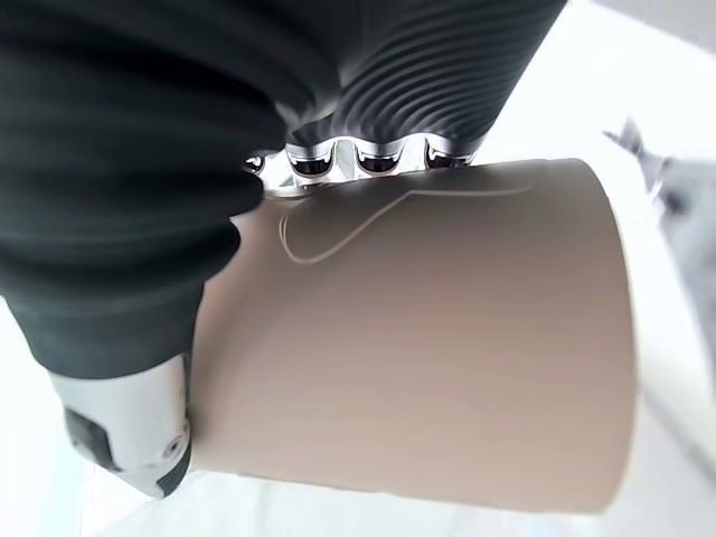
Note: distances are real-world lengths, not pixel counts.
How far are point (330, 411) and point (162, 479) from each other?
0.046 meters

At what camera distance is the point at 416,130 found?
0.324 feet

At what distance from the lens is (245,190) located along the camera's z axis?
2.45 inches

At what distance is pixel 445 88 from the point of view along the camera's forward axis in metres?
0.082

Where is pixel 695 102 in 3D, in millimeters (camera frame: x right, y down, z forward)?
(185, -97, 181)

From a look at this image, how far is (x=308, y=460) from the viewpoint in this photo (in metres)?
0.097

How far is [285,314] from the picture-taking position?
0.093 meters

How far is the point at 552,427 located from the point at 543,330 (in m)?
0.022

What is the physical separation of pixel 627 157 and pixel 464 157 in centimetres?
21.3

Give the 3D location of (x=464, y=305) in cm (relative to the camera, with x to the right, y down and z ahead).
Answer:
(2.9, 0.4, 8.3)

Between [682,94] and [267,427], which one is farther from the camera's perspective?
[682,94]

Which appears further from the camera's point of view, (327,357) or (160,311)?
(327,357)

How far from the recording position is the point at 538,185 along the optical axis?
9.1cm

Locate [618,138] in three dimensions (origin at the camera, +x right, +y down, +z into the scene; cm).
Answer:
(19.2, -10.4, 24.5)

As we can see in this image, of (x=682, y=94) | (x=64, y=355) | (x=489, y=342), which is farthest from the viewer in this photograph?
(x=682, y=94)

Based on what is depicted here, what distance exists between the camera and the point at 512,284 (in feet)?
0.268

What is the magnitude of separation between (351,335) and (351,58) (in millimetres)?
59

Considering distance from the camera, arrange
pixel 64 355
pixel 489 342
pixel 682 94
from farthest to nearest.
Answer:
pixel 682 94, pixel 489 342, pixel 64 355

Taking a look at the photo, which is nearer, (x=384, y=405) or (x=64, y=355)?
(x=64, y=355)

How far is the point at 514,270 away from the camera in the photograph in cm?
8.2

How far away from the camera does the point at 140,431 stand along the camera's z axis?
3.01 inches

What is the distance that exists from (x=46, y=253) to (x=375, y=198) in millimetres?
75
